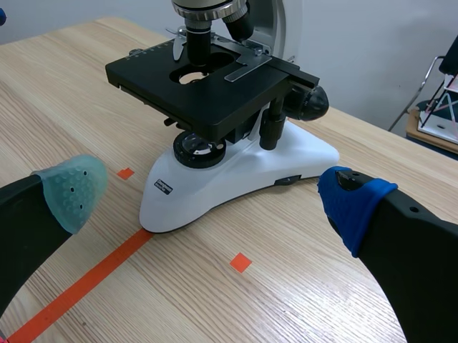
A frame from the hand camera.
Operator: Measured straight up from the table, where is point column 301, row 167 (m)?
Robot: 0.037
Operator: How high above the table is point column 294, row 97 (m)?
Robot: 0.135
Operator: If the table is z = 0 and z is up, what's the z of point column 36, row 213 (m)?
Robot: 0.241
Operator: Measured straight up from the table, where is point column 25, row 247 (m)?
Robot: 0.236
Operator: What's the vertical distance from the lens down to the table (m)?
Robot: 0.316
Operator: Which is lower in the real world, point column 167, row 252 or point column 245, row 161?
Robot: point column 167, row 252
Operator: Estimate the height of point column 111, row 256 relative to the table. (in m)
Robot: 0.000
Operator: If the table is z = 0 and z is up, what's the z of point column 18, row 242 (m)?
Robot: 0.239
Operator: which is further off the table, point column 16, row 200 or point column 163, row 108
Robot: point column 16, row 200
